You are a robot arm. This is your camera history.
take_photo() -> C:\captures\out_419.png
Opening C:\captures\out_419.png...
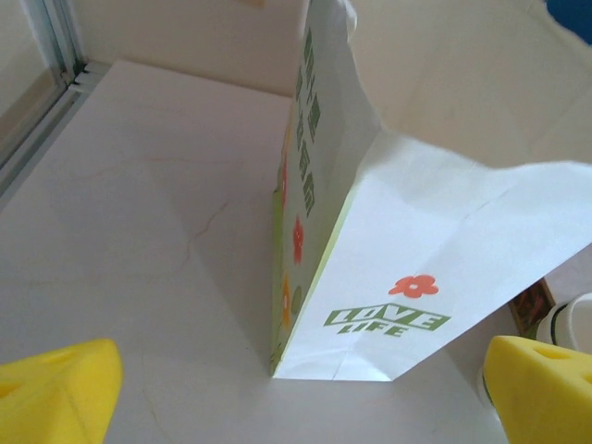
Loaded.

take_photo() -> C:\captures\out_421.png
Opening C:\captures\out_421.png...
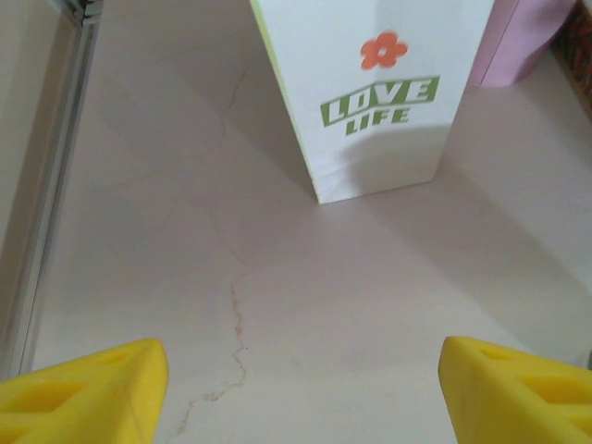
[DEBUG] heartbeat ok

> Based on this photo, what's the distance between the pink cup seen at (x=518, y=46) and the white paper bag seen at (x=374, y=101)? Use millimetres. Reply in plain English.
The distance is about 184 millimetres.
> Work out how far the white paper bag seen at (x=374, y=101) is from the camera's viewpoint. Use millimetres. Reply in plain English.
234 millimetres, roughly.
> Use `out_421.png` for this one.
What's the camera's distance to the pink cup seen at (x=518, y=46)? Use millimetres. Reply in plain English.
The camera is 317 millimetres from the pink cup seen at (x=518, y=46).
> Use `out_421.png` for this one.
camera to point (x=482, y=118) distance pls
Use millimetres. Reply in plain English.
Depth: 352 millimetres.
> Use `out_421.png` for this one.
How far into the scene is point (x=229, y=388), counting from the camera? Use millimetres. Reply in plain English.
Around 301 millimetres.
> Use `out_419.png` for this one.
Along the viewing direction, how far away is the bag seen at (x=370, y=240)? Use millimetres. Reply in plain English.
It's 148 millimetres away.
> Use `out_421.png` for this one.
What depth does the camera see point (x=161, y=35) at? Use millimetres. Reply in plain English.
About 462 millimetres.
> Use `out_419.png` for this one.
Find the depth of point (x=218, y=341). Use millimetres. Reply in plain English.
The camera is 314 millimetres from point (x=218, y=341).
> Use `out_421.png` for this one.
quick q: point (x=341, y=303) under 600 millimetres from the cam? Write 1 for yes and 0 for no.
1
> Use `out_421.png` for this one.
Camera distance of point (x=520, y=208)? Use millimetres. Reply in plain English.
Roughly 316 millimetres from the viewpoint.
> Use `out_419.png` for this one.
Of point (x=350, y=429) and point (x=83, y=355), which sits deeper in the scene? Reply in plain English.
Point (x=350, y=429) is the farther one.
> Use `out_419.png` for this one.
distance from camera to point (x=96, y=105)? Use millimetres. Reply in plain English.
452 millimetres from the camera.
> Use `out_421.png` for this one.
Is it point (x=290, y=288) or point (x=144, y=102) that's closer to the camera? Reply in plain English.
Point (x=290, y=288) is closer to the camera.
